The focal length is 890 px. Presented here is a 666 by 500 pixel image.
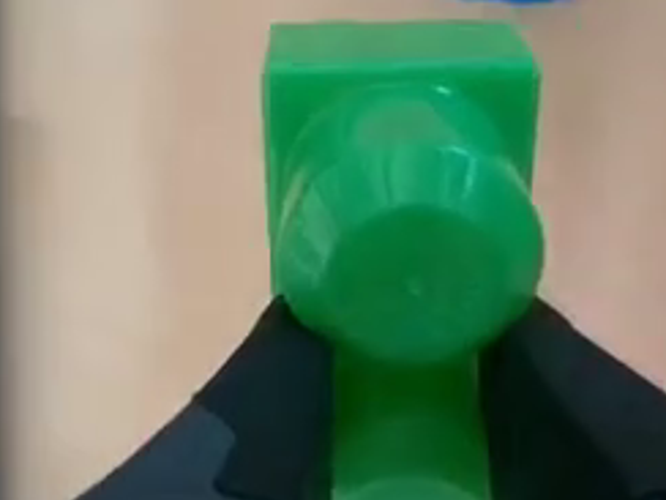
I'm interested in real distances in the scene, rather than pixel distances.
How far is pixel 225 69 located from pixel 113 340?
0.351 ft

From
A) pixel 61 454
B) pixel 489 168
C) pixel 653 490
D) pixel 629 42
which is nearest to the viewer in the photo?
pixel 653 490

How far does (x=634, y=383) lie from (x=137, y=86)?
23.6 centimetres

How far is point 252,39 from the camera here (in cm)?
27.0

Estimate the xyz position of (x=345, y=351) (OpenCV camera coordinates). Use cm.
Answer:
(0.1, 1.0, 8.9)

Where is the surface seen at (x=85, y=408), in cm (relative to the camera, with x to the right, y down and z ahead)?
(-9.1, 5.8, 32.8)

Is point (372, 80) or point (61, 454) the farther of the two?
point (61, 454)

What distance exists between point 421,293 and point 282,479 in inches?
1.07

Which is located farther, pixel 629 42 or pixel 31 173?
pixel 31 173

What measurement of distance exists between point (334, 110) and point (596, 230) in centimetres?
17.8

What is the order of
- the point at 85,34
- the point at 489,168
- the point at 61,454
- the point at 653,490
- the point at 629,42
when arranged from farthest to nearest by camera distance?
1. the point at 61,454
2. the point at 85,34
3. the point at 629,42
4. the point at 489,168
5. the point at 653,490

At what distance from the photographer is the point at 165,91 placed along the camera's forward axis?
28.4 cm

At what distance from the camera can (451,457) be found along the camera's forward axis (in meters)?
0.094

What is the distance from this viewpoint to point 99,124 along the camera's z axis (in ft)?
0.963

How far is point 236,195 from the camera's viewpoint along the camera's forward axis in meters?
0.286

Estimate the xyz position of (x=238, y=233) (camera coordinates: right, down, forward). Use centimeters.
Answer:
(-3.1, -0.6, 29.0)

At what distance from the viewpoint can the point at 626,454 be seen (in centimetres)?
6.6

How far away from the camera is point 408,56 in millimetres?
97

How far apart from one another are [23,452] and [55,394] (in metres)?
0.031

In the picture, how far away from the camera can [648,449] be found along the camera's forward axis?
67 millimetres

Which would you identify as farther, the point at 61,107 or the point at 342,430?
the point at 61,107

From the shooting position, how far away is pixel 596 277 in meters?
0.259
